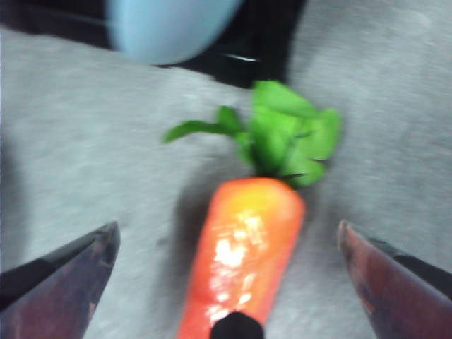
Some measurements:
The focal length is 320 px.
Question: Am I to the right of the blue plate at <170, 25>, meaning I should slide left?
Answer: yes

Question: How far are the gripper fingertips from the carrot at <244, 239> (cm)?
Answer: 1.0 cm

